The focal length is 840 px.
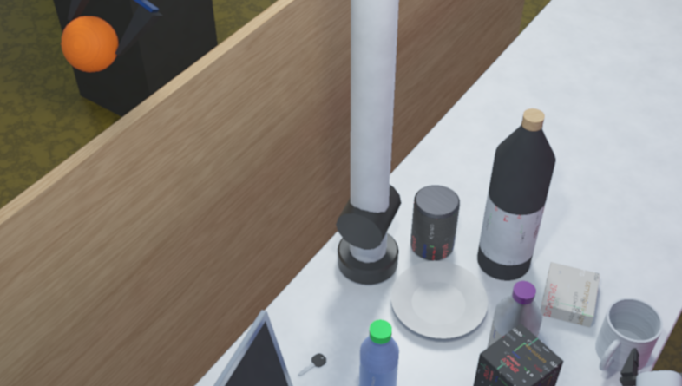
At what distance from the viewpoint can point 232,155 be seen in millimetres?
1439

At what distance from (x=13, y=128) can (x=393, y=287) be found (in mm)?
1700

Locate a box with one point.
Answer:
[570,294]

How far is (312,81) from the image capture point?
1565 millimetres

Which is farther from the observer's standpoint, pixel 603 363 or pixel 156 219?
pixel 156 219

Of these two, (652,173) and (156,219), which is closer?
(156,219)

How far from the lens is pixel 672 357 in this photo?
2003 mm

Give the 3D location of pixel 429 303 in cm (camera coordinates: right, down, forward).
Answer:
(13.9, 17.3, 132.0)

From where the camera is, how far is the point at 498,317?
1.146m

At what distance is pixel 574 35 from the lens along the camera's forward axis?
1.827 meters

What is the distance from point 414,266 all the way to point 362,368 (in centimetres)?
26.5

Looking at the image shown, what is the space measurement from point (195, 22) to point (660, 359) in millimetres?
1564

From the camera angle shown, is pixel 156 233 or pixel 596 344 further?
pixel 156 233

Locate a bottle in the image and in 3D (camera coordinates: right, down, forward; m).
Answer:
[516, 199], at (0.255, 0.010, 1.224)

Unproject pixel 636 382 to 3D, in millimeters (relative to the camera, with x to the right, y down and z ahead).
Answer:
(393, 252, 1120)

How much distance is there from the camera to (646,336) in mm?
1255

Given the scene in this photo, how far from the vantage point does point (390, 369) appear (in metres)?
1.123

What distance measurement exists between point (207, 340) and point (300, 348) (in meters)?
0.425

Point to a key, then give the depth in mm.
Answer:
(314,363), 1245 mm

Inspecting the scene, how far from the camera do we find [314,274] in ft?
4.483
